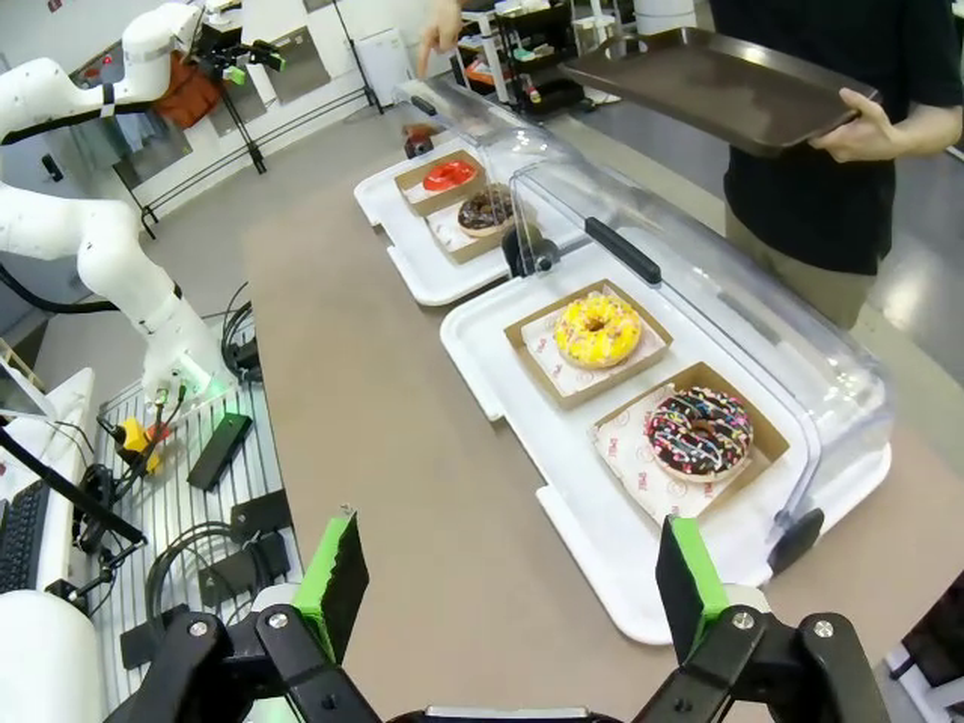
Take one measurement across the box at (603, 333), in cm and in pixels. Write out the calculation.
Actual span ≈ 14.6 cm
Opposite edges: (530, 373), (646, 310)
Span in the image = √((646 − 530)² + (373 − 310)²) = 132 px
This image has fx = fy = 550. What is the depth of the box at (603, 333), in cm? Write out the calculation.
Depth = focal length × actual span / span in the image = 550 × 14.6 / 132 = 60.8 cm
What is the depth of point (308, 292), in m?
0.829
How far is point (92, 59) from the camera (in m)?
2.661
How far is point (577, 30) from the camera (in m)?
2.735
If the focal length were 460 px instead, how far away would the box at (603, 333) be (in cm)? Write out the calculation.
Depth = focal length × actual span / span in the image = 460 × 14.6 / 132 = 50.9 cm
